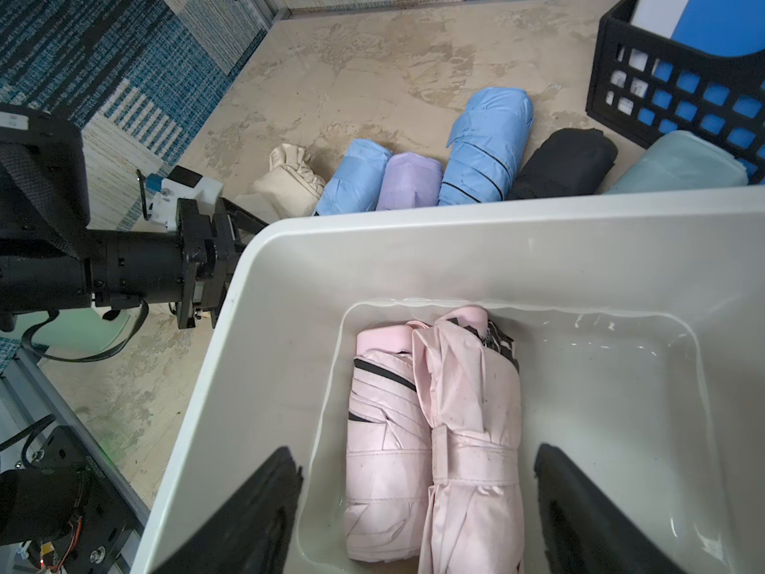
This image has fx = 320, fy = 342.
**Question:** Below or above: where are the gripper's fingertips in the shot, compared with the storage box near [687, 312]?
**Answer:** Below.

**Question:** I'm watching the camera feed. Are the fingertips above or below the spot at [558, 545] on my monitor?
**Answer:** Above.

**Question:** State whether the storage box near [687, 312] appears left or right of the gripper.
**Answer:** Right.

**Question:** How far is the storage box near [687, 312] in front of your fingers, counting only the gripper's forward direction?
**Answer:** About 11.6 cm.

